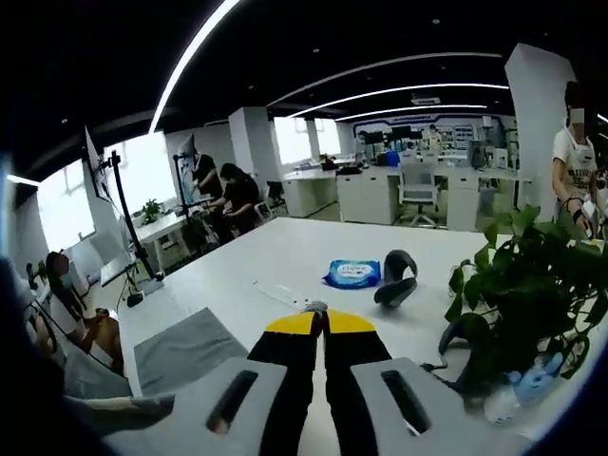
### How much further away from here is the point at column 305, row 143 than the point at column 453, row 173? Round it.
4.2 meters

### Depth check: is the point at column 457, row 132 in front of the point at column 396, row 165 from the camera's point of view?
No

### Please determine how far apart the point at column 152, row 158 and the point at column 314, row 174 are. Round it.
3.8 meters

### How much distance lies between the point at column 453, row 173 and the point at column 457, row 132, point to point? Round it.
4.5 meters

### Could you check which is nearer to the camera, the point at column 405, row 254 or the point at column 314, row 174?
The point at column 405, row 254

### Find the depth of the point at column 152, row 158. Round it.
3.3 meters

### How far does the point at column 405, row 254 sit from the point at column 305, row 143? Round it.
6.2 meters

